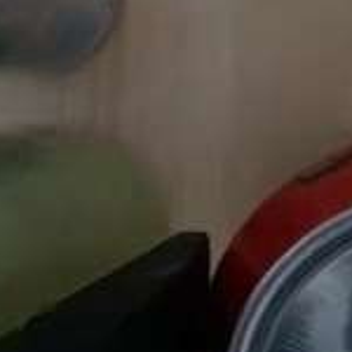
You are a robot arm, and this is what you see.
- the spot at [247, 176] observed depth: 21.7 cm.
- the spot at [153, 146] camera distance: 22.2 cm.
- the spot at [52, 247] vs the spot at [142, 99] closest: The spot at [52, 247].
- the spot at [350, 29] observed depth: 20.7 cm.
